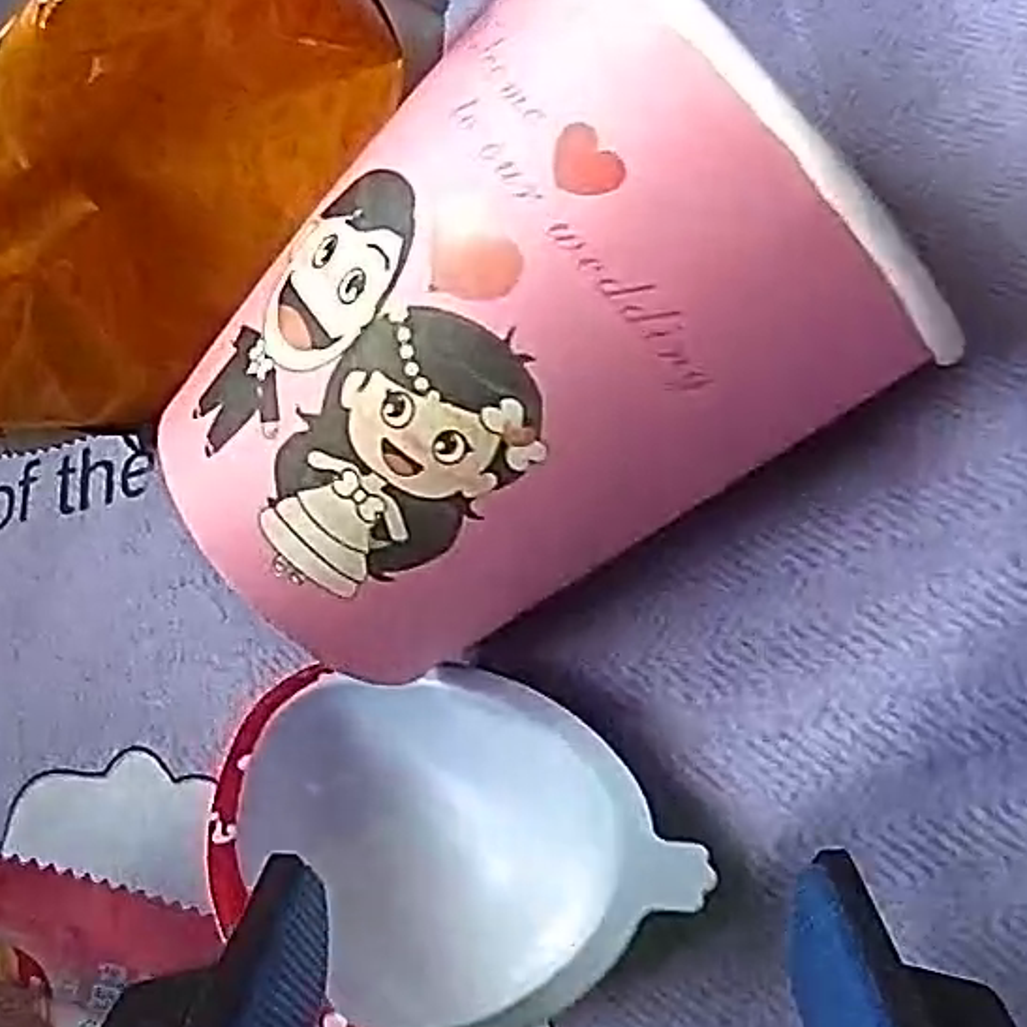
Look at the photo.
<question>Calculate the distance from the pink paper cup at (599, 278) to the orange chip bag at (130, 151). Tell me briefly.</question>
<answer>The pink paper cup at (599, 278) and the orange chip bag at (130, 151) are 8.0 cm apart.</answer>
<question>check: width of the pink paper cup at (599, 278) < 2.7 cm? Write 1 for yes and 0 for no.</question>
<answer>0</answer>
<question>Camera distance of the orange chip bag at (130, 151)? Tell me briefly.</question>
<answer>The distance between the lens and the orange chip bag at (130, 151) is 14.8 cm.</answer>
